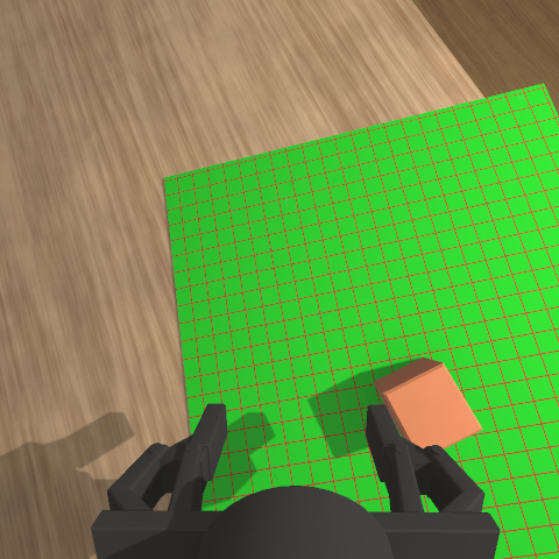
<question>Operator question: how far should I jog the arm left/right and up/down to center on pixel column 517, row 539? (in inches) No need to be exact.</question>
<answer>right: 6 in; down: 4 in</answer>
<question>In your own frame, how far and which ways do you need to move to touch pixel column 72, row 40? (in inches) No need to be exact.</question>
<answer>left: 10 in; up: 11 in; forward: 9 in</answer>
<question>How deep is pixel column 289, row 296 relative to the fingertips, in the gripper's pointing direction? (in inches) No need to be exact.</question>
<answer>3 in</answer>
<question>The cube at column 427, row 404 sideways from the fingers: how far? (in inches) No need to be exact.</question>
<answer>right: 3 in</answer>
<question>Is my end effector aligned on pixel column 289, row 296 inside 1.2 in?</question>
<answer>no</answer>
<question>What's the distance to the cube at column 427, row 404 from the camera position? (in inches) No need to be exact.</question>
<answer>6 in</answer>
